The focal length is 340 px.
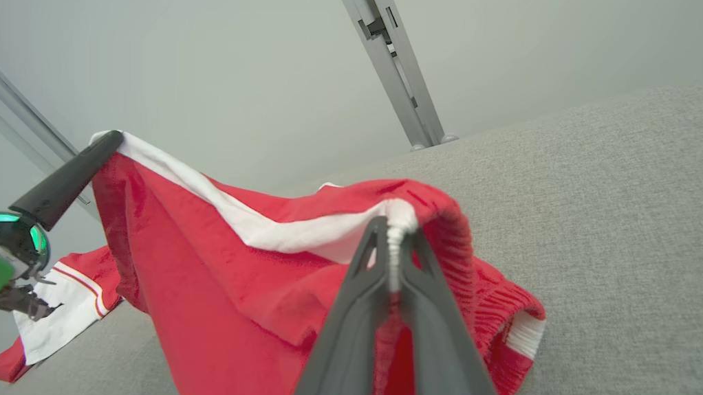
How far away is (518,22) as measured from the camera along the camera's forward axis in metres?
0.520

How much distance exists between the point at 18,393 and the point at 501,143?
642 millimetres

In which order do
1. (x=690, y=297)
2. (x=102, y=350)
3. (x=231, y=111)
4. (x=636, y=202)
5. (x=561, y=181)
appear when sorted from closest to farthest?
(x=690, y=297)
(x=636, y=202)
(x=561, y=181)
(x=102, y=350)
(x=231, y=111)

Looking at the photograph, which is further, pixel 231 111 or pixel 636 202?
pixel 231 111

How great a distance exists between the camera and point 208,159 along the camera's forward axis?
3.074 feet

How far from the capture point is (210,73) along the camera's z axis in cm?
77.3

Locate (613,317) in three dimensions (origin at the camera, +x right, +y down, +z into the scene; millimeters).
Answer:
(127, 58, 151)

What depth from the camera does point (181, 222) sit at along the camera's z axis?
234 mm

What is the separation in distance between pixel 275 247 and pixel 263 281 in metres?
0.019

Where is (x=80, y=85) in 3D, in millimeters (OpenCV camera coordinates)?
(-685, -284, 905)

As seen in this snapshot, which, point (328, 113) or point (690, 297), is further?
point (328, 113)

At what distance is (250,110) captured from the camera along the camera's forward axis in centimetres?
79.9

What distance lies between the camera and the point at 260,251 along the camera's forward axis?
201 mm

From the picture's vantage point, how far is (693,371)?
4.75 inches

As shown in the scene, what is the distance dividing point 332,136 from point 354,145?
0.054 meters

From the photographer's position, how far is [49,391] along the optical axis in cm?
39.0

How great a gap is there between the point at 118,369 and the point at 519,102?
68.3cm

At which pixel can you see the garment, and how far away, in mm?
(217, 297), 208 mm
